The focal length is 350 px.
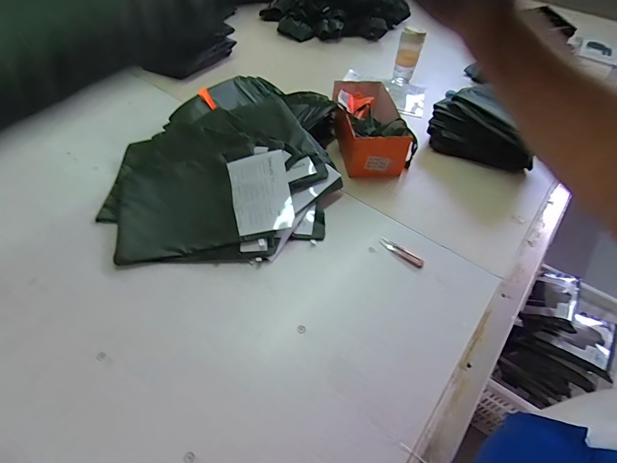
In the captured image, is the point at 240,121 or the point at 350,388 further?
the point at 240,121

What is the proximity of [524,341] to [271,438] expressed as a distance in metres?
1.200

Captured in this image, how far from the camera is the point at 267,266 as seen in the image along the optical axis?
0.719m

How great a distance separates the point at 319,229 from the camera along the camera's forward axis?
2.595 ft

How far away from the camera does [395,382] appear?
586 mm

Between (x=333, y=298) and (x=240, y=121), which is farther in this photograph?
(x=240, y=121)

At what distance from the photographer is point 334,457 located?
1.688ft

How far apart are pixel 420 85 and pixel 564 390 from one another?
4.327 ft

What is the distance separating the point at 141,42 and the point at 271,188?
2.506 ft

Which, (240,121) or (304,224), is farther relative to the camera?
(240,121)

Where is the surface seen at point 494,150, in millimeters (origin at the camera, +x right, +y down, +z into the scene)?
(540, -234, 1031)

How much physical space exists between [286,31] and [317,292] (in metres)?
1.355

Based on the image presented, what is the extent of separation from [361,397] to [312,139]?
58.9cm

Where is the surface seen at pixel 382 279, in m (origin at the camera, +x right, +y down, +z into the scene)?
(0.153, 0.098, 0.731)

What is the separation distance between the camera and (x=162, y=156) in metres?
0.892

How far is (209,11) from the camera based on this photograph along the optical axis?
1.157 m

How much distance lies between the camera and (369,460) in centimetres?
51.2

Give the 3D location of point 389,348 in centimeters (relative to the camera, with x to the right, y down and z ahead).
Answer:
(14.3, 20.9, 63.2)

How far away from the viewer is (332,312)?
2.199 feet

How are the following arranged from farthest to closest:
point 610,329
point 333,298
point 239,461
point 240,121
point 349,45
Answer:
point 349,45 → point 610,329 → point 240,121 → point 333,298 → point 239,461

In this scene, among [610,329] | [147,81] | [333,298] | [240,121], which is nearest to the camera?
[333,298]

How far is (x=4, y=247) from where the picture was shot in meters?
0.724

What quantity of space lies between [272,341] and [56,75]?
1142mm
